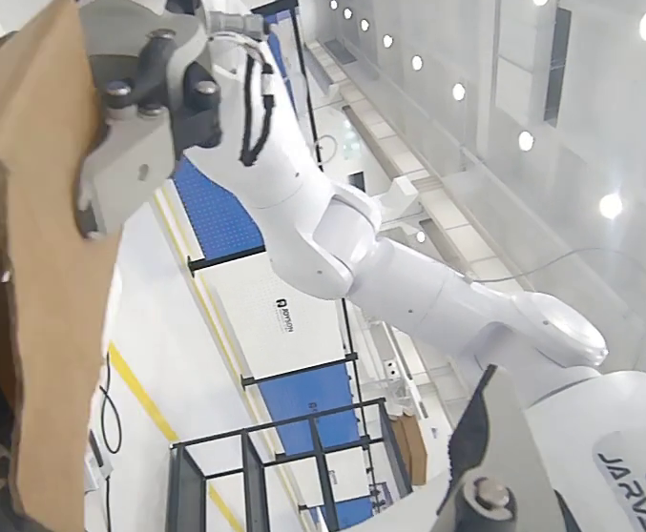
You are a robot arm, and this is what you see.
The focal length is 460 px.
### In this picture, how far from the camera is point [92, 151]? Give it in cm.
That's 13.6 cm.

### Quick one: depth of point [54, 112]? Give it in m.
It's roughly 0.108 m from the lens.

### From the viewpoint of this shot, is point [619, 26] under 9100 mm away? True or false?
true

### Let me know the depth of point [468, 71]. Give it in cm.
Close to 598.6 cm.

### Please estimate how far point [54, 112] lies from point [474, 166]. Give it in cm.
Around 653.1 cm, point to point.

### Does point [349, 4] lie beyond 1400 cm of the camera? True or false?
false

